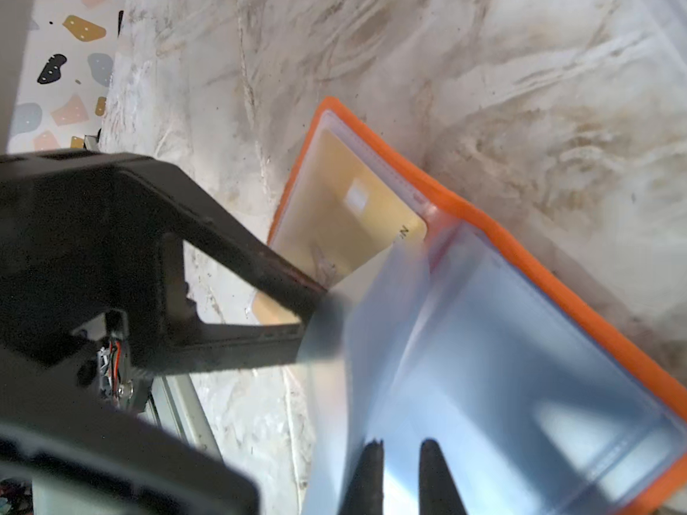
Any idea how far point <513, 450> is from the orange leather-like card holder at pixel <516, 249>? (Unit: centimetres)
Answer: 5.2
What's the distance to the orange leather-like card holder at pixel <516, 249> from the camera position? (Unit: centimetres)
Answer: 10.9
Work out how far point <430, 337> is from the camera's viewpoint. (Unit: centimetres)
Answer: 12.7
what depth is point <615, 512> at
(Unit: centimetres)
Answer: 8.6
Based on this photo, what's the distance between point <57, 128> and point <514, 360>? (Unit: centimetres)
Answer: 67.4
